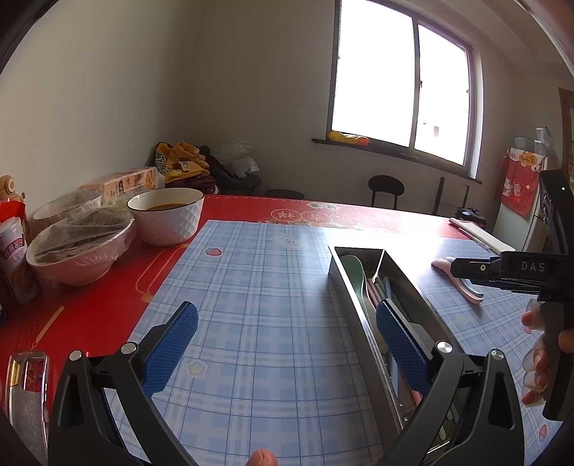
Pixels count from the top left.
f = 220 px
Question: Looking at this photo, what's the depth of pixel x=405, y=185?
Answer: Depth: 1348 mm.

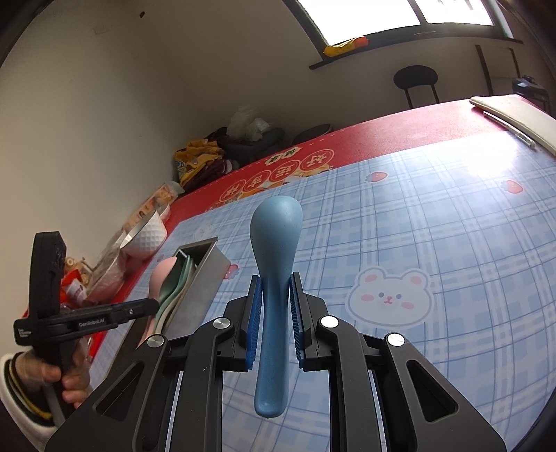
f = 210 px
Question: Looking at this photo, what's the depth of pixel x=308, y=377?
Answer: Depth: 121 mm.

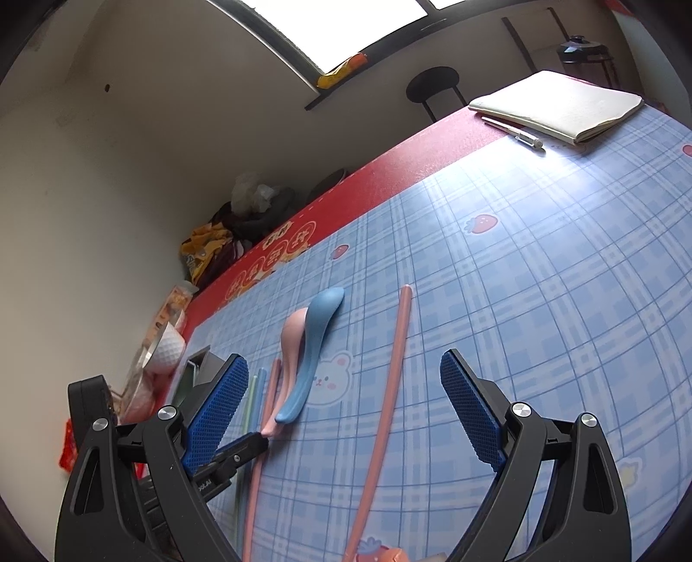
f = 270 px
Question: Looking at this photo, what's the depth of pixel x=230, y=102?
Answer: Depth: 966 mm.

